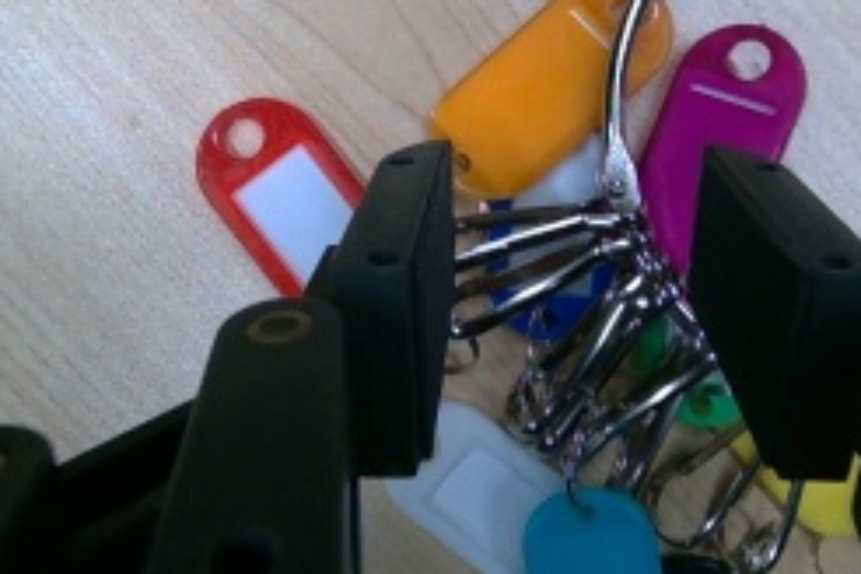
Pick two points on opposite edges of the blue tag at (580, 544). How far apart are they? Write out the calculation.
Physical size ≈ 2.1 cm
Edges: (523, 544), (656, 544)
Apparent size = 656 − 523 = 133 px
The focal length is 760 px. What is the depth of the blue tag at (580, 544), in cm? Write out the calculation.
Depth = focal length × physical size ÷ apparent size = 760 × 2.1 ÷ 133 = 12.0 cm
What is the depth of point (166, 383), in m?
0.129
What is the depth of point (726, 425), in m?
0.130
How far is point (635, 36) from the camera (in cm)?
12.8
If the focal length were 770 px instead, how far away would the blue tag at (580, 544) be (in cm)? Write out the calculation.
Depth = focal length × physical size ÷ apparent size = 770 × 2.1 ÷ 133 = 12.2 cm
